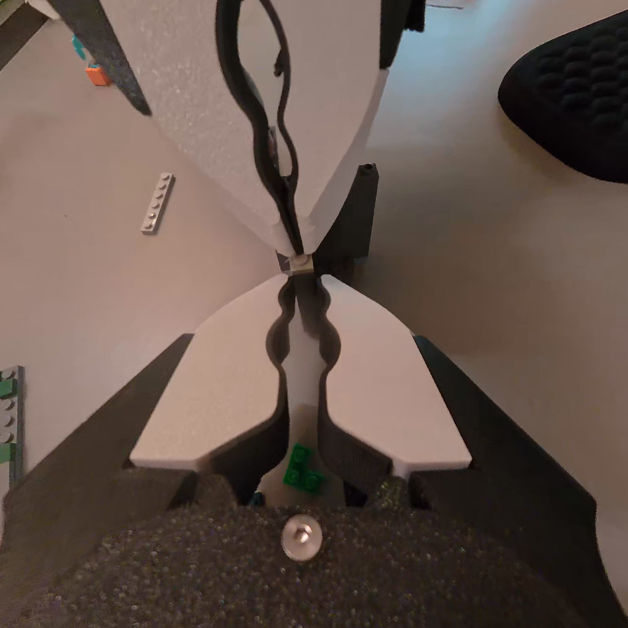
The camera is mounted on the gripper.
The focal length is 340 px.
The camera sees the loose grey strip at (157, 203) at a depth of 0.211m.
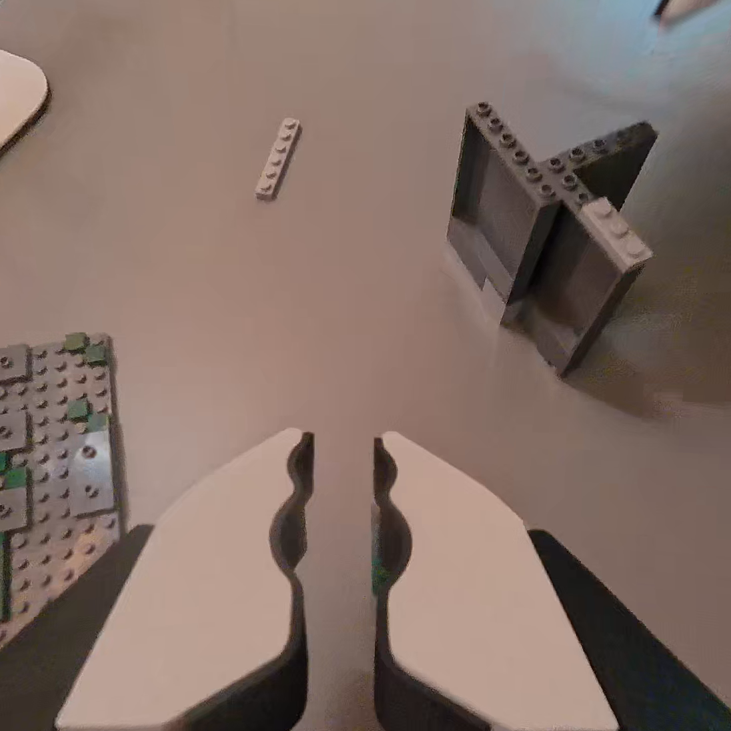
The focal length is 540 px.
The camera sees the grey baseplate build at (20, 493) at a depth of 0.190m.
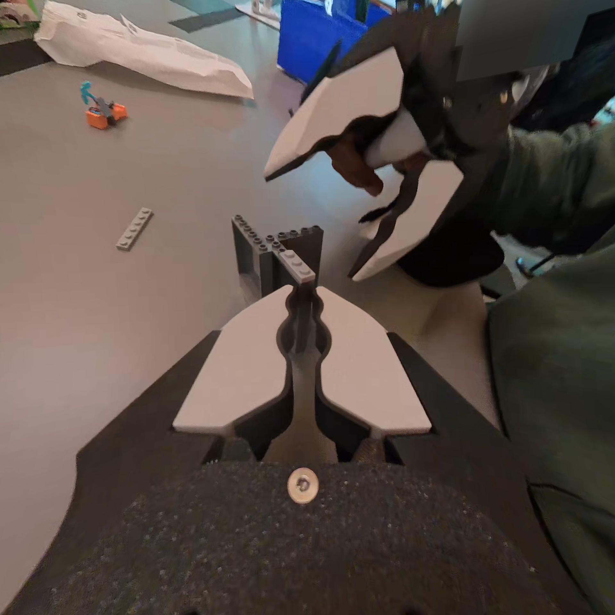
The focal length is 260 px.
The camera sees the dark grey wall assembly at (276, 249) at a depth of 0.145m.
